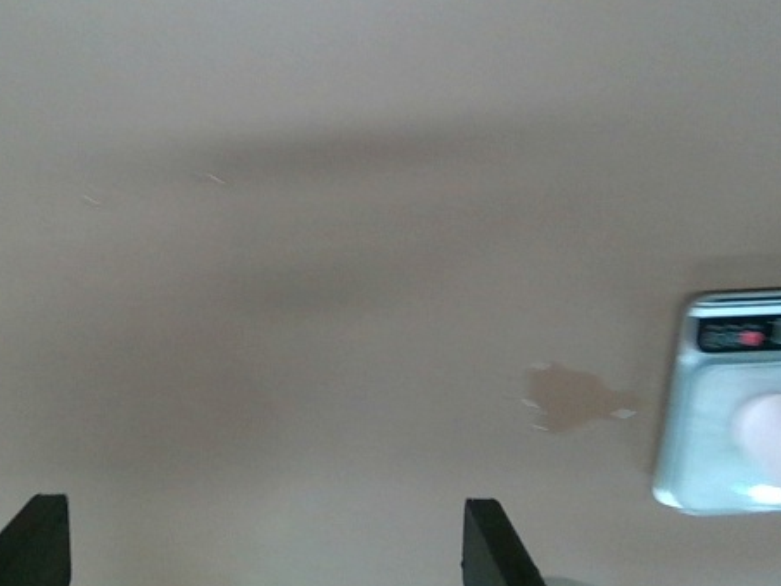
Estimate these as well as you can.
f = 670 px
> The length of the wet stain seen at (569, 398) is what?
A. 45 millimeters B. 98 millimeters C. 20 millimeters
B.
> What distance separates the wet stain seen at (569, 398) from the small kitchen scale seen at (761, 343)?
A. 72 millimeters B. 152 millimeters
B.
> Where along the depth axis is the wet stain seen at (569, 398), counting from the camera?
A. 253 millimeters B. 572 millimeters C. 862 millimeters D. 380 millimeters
B.
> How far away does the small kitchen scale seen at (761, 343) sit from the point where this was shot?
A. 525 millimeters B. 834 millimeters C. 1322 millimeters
A.
